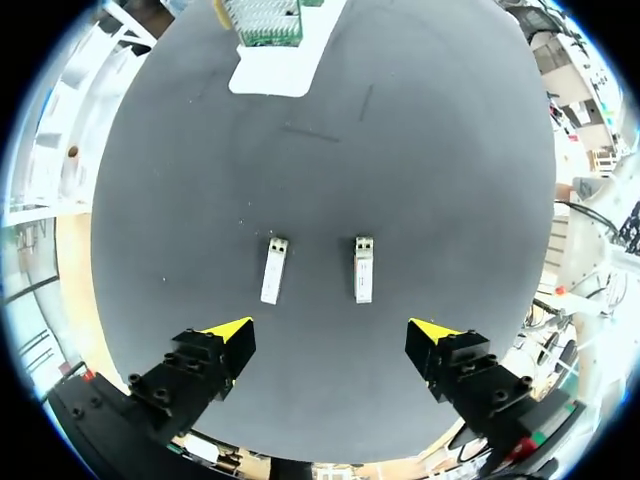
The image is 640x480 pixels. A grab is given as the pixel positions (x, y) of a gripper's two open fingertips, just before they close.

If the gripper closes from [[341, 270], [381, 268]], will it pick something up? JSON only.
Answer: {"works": true}

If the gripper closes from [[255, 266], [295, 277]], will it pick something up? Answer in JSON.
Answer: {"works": true}

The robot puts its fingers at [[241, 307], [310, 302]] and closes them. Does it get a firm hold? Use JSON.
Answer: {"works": false, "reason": "slips"}

